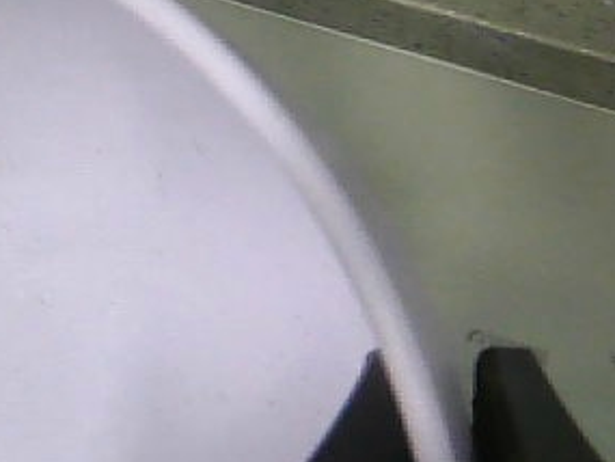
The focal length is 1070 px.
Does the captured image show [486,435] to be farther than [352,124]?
No

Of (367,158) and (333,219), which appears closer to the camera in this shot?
(333,219)

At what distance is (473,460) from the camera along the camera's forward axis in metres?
0.101

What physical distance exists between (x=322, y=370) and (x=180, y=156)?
0.032 metres

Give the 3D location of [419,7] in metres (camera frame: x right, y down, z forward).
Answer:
(0.045, -0.092, 0.433)

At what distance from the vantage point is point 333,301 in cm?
13.3

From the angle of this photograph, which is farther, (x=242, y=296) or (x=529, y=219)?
(x=529, y=219)

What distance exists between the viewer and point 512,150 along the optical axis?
1.707ft

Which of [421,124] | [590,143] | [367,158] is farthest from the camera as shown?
[367,158]

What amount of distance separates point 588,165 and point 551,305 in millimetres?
237

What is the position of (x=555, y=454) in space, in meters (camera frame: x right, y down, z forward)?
(0.021, 0.019, 0.092)

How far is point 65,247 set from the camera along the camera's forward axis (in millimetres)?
156

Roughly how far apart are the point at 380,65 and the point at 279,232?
1.197 feet

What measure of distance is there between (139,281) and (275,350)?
0.076ft

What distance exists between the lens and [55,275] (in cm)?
15.7

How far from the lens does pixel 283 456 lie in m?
0.142

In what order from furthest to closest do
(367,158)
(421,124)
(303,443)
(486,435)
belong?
(367,158), (421,124), (303,443), (486,435)

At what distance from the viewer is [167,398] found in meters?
0.152

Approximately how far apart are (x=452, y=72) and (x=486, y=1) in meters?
0.052

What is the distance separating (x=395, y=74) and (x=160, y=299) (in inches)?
14.05

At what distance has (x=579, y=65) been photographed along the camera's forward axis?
1.401 ft

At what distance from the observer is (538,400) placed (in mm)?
101

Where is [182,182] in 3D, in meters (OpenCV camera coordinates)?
(-0.016, -0.006, 0.141)
